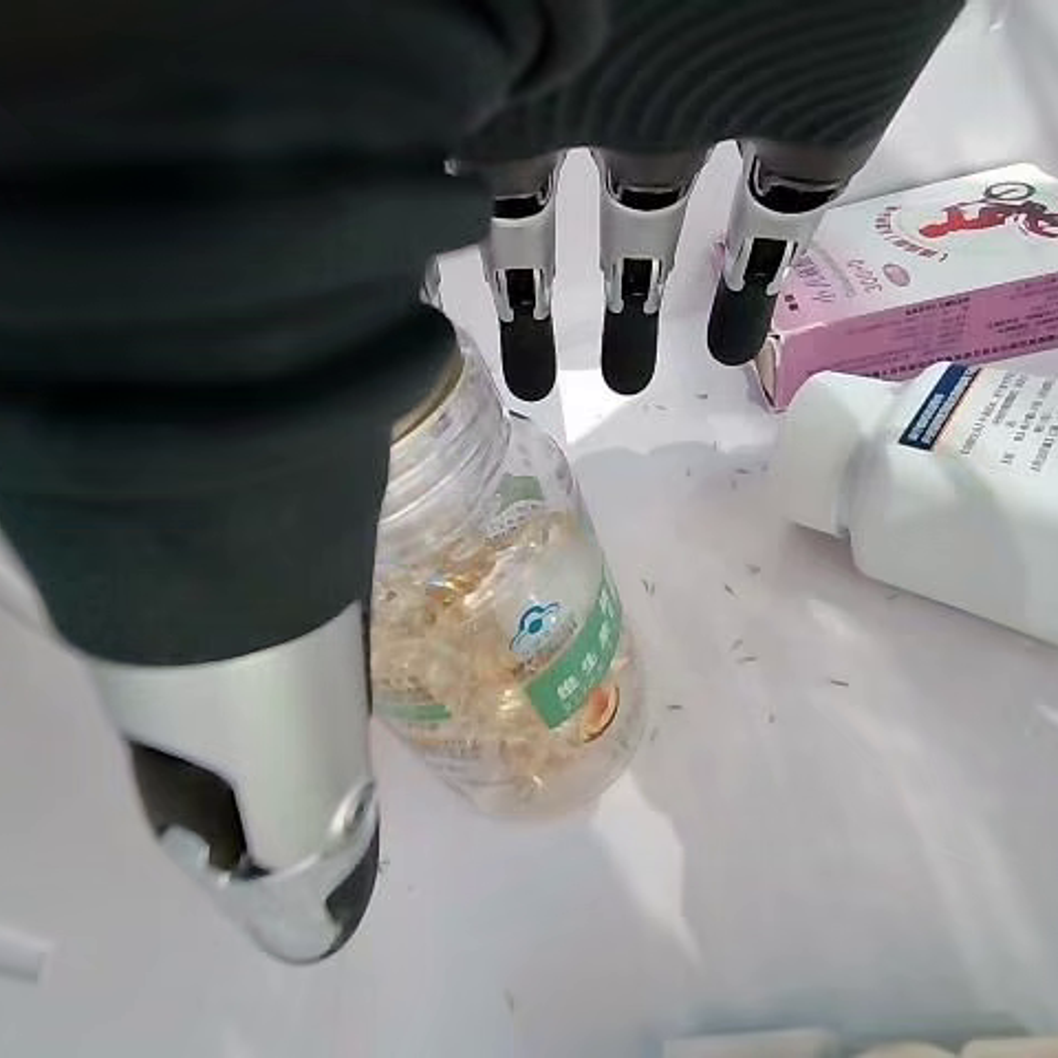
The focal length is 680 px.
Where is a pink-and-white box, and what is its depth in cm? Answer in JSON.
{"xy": [986, 265], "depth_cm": 19.3}
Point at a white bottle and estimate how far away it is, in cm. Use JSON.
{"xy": [990, 490], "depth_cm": 12.3}
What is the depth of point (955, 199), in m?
0.22
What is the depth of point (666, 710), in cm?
14.4
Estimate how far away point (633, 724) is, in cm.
13.4
